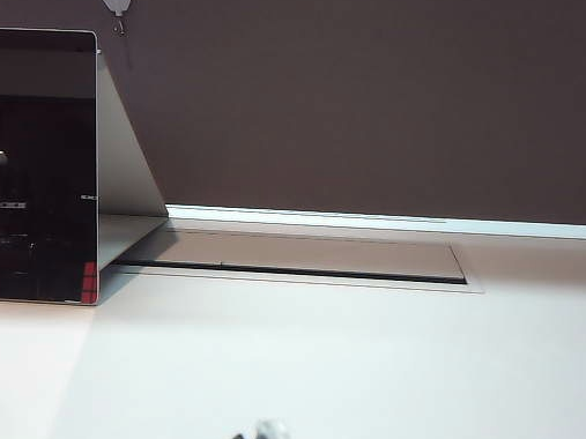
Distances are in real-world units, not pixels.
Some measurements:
distance from point <277, 363> to point <528, 371>?
19.2 cm

Identify the one closer to the camera: point <301, 64> or point <200, 349>.
point <200, 349>

What's the distance to point <388, 397> from the camera position?
36.3 cm

Measure how far point <301, 64> and point <103, 203> are from each other.
28.3 cm

